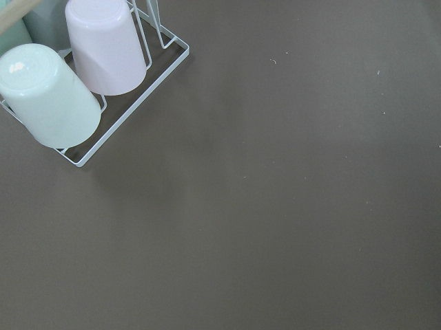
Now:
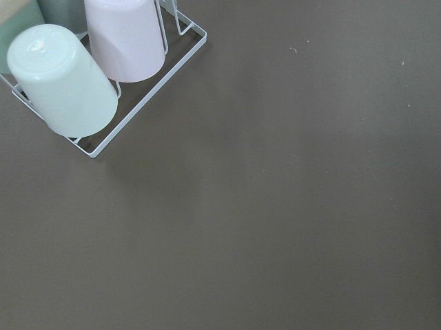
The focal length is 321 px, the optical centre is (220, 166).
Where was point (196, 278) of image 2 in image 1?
[179, 281]
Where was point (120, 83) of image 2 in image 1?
[104, 96]
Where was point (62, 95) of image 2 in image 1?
[46, 110]
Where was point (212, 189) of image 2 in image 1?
[195, 195]
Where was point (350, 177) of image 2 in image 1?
[328, 182]
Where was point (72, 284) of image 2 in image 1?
[59, 289]
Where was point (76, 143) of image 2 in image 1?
[63, 153]
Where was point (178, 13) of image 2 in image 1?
[162, 27]
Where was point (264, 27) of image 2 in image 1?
[245, 40]
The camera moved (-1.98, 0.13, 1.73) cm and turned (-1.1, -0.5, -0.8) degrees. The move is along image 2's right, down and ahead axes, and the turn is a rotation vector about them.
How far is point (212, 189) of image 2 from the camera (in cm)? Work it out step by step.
In image 1: (195, 195)
Lens distortion: small
Without the rotation = (195, 195) rotated by (1.1, 0.5, 0.8) degrees = (197, 188)
Shift in x = 197 − 212 = -15 px
Pixels from centre = 197 − 220 = -23 px
Depth = (focal length × move right − pixels from centre × move ahead) / shift = (321 × (-1.98) − (-23) × 1.73) / (-15) = (-635.58 − (-39.79)) / (-15) = -595.79 / (-15) = 39.7 cm
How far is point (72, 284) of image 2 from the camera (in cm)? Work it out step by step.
In image 1: (59, 289)
Lens distortion: small
Without the rotation = (59, 289) rotated by (1.1, 0.5, 0.8) degrees = (62, 279)
Shift in x = 62 − 72 = -10 px
Pixels from centre = 62 − 220 = -158 px
Depth = (focal length × move right − pixels from centre × move ahead) / shift = (321 × (-1.98) − (-158) × 1.73) / (-10) = (-635.58 − (-273.34)) / (-10) = -362.24 / (-10) = 36.2 cm
